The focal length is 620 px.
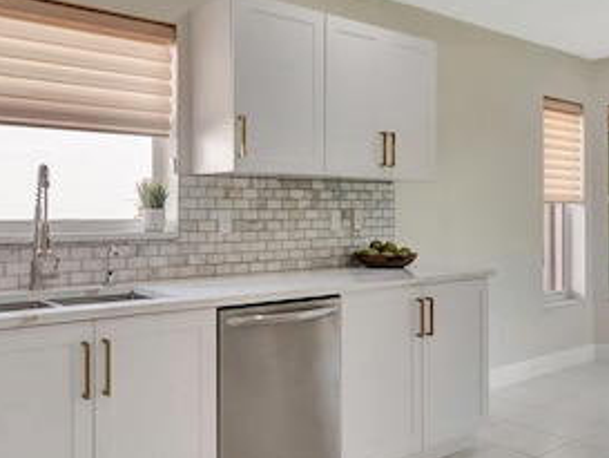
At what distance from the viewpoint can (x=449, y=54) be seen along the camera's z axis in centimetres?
434

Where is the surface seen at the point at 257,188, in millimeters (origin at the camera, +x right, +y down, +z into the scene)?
(-259, -215, 3272)

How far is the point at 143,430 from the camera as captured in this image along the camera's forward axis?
2.15 meters

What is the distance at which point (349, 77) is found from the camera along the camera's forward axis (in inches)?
127

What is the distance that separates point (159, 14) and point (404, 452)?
239cm

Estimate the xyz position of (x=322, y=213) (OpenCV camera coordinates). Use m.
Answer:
(0.09, -0.09, 3.59)

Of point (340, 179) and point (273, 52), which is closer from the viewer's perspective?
point (273, 52)

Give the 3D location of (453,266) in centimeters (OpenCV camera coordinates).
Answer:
(85, 22, 377)

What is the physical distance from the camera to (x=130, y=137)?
2945 millimetres

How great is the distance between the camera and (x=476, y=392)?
3.48 metres

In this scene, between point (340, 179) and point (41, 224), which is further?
point (340, 179)

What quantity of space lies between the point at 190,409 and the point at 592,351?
14.4 ft

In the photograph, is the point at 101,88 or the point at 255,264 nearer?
the point at 101,88

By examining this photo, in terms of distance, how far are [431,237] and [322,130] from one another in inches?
58.2

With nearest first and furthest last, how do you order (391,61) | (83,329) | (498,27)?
1. (83,329)
2. (391,61)
3. (498,27)

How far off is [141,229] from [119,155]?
0.37 m

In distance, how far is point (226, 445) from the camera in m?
2.39

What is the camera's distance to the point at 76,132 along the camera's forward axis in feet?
9.05

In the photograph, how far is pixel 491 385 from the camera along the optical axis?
4.62 meters

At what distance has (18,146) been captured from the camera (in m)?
2.58

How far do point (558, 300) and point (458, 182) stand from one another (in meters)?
1.63

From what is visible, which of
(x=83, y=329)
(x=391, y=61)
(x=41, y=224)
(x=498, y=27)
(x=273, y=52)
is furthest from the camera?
(x=498, y=27)

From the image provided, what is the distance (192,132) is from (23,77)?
81 centimetres
